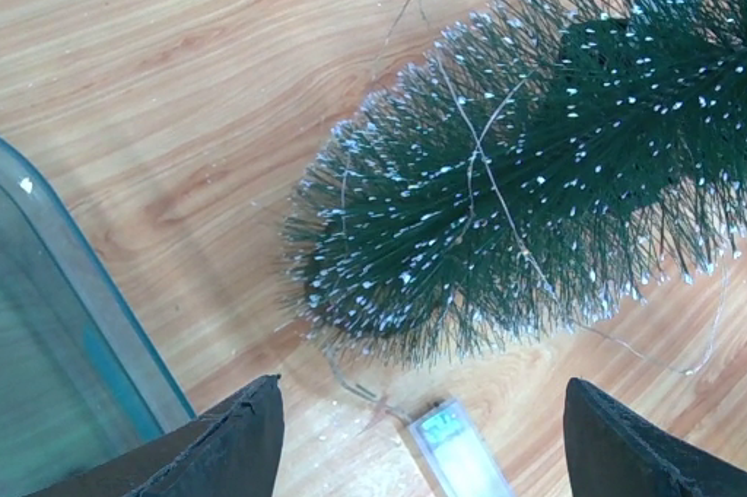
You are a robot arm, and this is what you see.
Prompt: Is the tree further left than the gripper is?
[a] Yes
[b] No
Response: b

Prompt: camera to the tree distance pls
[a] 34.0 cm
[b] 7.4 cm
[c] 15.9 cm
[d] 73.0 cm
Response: c

